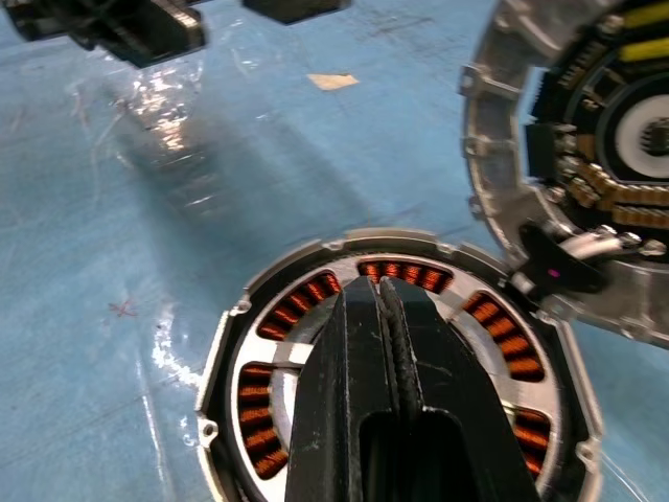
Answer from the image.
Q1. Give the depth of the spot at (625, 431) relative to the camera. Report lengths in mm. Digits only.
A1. 121

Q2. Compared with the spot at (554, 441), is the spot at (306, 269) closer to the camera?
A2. no

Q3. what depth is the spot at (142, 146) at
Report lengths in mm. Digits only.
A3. 232

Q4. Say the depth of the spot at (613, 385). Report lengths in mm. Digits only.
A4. 130

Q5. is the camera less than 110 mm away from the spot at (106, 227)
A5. no

